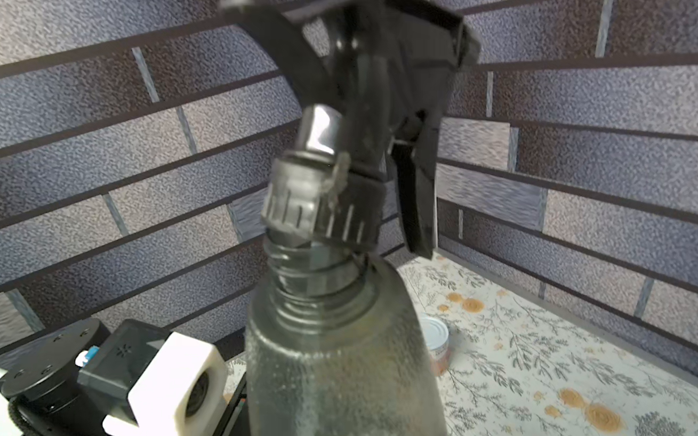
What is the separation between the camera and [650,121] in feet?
1.72

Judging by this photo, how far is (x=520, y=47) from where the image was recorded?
2.074ft

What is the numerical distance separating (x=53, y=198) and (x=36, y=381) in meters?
0.45

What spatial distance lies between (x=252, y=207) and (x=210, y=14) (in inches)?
11.56

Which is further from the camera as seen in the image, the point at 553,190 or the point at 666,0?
the point at 553,190

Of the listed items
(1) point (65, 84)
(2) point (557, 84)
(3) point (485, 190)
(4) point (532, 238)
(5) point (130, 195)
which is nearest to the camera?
(1) point (65, 84)

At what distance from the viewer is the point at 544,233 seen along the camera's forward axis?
0.69 meters

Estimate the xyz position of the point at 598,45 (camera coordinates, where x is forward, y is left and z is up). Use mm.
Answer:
(547, -333, 214)

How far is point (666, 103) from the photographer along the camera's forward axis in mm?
506

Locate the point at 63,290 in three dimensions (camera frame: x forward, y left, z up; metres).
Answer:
(0.530, 0.464, -0.109)

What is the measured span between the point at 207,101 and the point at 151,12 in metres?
0.13

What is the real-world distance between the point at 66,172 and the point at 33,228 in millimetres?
93

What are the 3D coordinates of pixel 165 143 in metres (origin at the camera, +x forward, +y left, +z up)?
(0.564, 0.297, 0.110)

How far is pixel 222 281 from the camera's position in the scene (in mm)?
682

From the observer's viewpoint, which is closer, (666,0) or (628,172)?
(666,0)

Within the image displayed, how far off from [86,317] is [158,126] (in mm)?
327

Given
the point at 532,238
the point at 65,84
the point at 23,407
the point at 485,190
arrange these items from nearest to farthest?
1. the point at 23,407
2. the point at 65,84
3. the point at 532,238
4. the point at 485,190

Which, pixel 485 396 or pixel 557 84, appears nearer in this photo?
pixel 485 396

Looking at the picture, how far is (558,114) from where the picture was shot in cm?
61.6

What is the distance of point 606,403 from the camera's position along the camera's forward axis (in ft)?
1.68

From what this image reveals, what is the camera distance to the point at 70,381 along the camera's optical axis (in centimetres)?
16.6

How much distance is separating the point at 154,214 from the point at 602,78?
69.7 cm

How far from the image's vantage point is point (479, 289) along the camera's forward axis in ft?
2.49
